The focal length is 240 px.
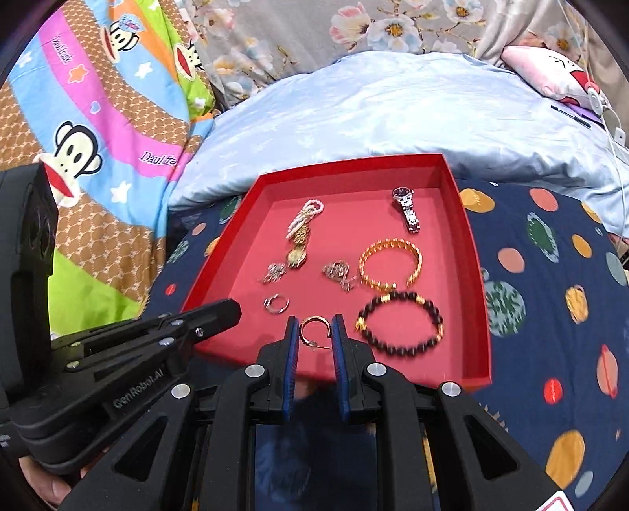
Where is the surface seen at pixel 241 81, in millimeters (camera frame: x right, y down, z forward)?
(-339, -844, 848)

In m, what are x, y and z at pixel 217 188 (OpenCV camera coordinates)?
(-0.167, -0.131, 0.378)

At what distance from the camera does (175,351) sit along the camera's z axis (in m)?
0.086

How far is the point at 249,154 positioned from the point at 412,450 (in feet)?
1.517

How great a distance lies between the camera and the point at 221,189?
0.376 m

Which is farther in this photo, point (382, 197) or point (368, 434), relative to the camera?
point (382, 197)

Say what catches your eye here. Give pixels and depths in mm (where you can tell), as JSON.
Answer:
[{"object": "small gold hoop earring", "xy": [313, 329]}, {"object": "silver watch", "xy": [407, 210], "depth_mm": 240}, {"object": "planet-print bedsheet", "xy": [550, 283]}, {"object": "ring", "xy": [276, 304]}, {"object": "red tray", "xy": [478, 275], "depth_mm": 135}, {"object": "gold bangle", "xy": [390, 263]}]

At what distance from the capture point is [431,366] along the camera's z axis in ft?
0.497

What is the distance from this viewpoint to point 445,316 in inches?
6.74

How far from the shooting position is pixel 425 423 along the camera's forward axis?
66 mm

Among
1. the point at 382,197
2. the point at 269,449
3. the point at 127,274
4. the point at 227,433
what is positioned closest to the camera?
the point at 227,433

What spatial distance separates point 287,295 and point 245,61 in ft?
3.587

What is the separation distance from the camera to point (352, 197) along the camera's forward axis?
0.296m

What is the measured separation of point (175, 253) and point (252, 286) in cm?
20.6

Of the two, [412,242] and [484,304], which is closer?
[484,304]

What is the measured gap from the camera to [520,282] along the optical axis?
0.529ft

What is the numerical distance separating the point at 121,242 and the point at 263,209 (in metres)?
0.311

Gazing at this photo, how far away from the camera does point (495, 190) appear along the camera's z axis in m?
0.235
